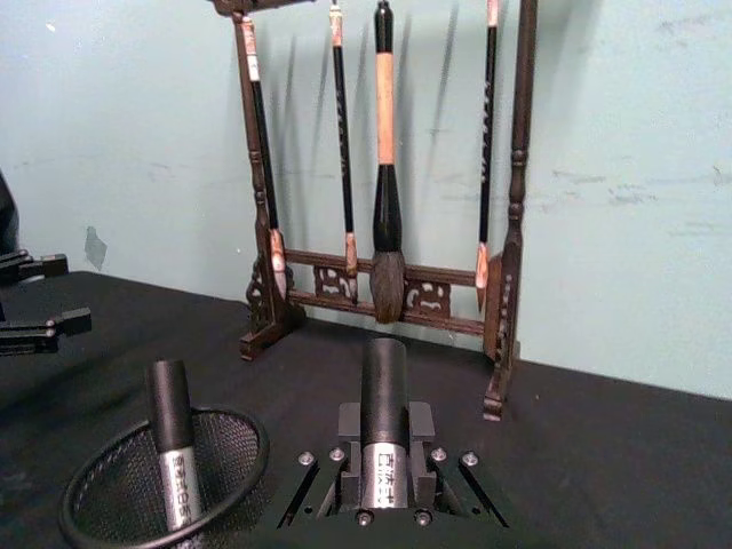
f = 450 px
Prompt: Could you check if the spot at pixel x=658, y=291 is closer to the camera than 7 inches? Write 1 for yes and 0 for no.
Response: 0

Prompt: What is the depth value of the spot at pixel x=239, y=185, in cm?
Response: It's roughly 54.5 centimetres from the lens.

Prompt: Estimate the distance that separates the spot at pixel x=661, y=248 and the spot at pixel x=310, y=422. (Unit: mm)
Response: Approximately 312 millimetres.

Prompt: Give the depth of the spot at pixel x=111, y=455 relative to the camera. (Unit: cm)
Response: I'd estimate 22.1 centimetres.

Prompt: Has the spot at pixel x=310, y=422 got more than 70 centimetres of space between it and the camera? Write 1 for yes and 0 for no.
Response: 0

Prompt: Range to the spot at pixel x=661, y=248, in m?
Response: Approximately 0.350 metres.

